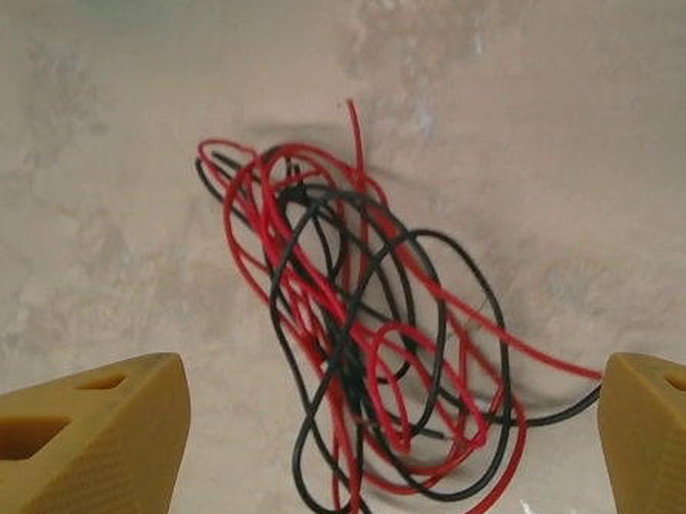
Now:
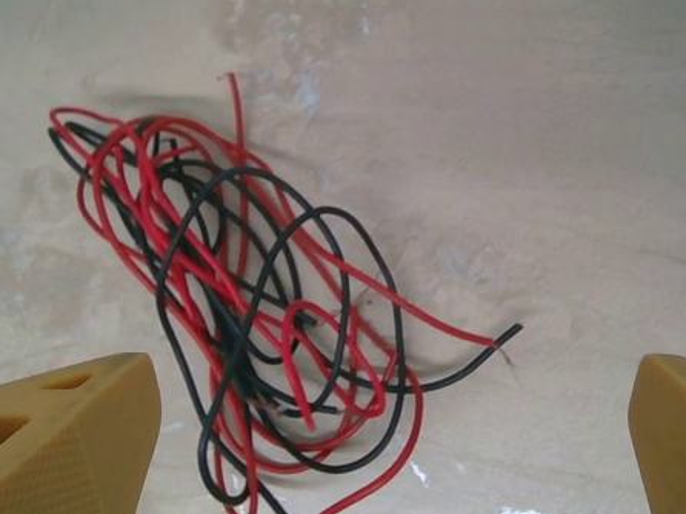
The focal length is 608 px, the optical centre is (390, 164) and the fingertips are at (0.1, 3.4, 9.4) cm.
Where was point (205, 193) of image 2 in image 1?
[314, 216]
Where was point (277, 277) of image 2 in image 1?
[392, 298]
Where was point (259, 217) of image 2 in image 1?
[377, 239]
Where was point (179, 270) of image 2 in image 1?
[290, 285]
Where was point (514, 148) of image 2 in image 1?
[635, 164]
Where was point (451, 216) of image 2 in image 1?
[565, 238]
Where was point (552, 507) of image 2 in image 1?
out of view
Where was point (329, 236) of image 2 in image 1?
[425, 258]
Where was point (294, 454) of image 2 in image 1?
[404, 476]
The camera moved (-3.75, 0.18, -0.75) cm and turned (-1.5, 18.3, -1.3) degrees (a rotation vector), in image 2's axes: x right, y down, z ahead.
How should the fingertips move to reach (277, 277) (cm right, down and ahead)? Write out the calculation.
Same point in image 1: (392, 298)
Lens distortion: small
Corrected for the turn = (392, 298) rotated by (1.5, -18.3, 1.3) degrees = (189, 286)
Disparity in x = 189 - 277 = -88 px
Pixels from centre = 189 - 390 = -201 px
Depth = (focal length * move right - pixels from centre * move ahead) / disparity = (608 * (-3.75) - (-201) * (-0.75)) / (-88) = (-2280 - 150.75) / (-88) = -2430.75 / (-88) = 27.6 cm
Right of the camera = (x - centre x) * depth / focal length = (277 - 390) * 27.6 / 608 = -5.1 cm
Down from the camera = (y - centre y) * depth / focal length = (277 - 164) * 27.6 / 608 = 5.1 cm
From the fingertips = (right, down, depth) - fingertips = (-5.1, 5.1, 27.6) - (0.1, 3.4, 9.4) = (-5.2, 1.7, 18.2) cm
Would closing now pinch that exact spot? no
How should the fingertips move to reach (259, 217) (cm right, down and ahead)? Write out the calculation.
Same point in image 1: (377, 239)
Lens distortion: small
Corrected for the turn = (377, 239) rotated by (1.5, -18.3, 1.3) degrees = (173, 224)
Disparity in x = 173 - 259 = -86 px
Pixels from centre = 173 - 390 = -217 px
Depth = (focal length * move right - pixels from centre * move ahead) / disparity = (608 * (-3.75) - (-217) * (-0.75)) / (-86) = (-2280 - 162.75) / (-86) = -2442.75 / (-86) = 28.4 cm
Right of the camera = (x - centre x) * depth / focal length = (259 - 390) * 28.4 / 608 = -6.1 cm
Down from the camera = (y - centre y) * depth / focal length = (217 - 164) * 28.4 / 608 = 2.5 cm
From the fingertips = (right, down, depth) - fingertips = (-6.1, 2.5, 28.4) - (0.1, 3.4, 9.4) = (-6.2, -0.9, 19.0) cm
Would closing now pinch that exact spot? no
